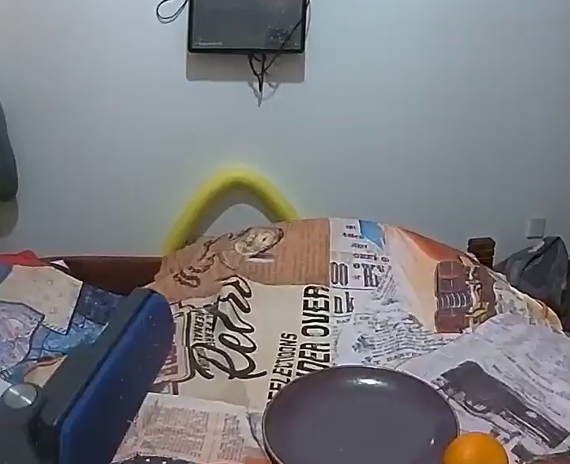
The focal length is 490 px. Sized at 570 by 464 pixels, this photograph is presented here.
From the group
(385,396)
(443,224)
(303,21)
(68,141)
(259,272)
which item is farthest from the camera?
(443,224)

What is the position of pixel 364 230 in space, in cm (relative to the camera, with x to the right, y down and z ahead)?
(15.9, -0.3, 96.8)

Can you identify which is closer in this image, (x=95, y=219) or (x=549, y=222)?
(x=95, y=219)

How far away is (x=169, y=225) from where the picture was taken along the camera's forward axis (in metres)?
1.773

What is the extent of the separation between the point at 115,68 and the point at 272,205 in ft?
2.441

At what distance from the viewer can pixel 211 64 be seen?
159.3 cm

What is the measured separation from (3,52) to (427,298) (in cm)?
166.8

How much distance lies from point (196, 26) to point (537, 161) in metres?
1.438

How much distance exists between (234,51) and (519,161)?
1.206 metres

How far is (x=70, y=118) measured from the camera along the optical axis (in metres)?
1.615

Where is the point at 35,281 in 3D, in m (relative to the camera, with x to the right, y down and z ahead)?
(-0.603, 0.137, 1.063)

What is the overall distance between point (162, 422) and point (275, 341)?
25.0 centimetres

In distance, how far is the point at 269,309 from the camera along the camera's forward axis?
760mm

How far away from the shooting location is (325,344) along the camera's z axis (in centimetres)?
68.2

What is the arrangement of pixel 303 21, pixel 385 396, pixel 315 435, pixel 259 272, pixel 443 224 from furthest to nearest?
pixel 443 224
pixel 303 21
pixel 259 272
pixel 385 396
pixel 315 435

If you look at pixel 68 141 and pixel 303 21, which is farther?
pixel 68 141

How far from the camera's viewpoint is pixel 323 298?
2.579 ft

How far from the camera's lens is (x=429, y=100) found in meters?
1.686

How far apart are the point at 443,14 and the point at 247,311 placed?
1.376 metres

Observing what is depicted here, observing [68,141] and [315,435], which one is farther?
[68,141]

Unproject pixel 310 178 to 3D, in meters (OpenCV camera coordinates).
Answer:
(0.091, -0.193, 1.757)

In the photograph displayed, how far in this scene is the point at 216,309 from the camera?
71.6 centimetres

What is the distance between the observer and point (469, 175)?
5.917 feet
